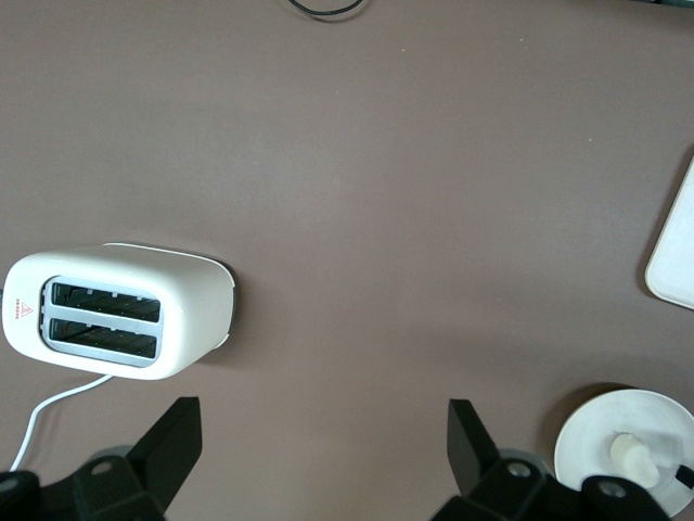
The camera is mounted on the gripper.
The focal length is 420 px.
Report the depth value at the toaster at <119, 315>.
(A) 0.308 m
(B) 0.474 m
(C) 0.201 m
(B)
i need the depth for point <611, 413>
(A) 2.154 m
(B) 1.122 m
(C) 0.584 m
(C)
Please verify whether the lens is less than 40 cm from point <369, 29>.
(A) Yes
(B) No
(B)
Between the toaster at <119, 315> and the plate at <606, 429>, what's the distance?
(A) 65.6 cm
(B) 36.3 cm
(A)
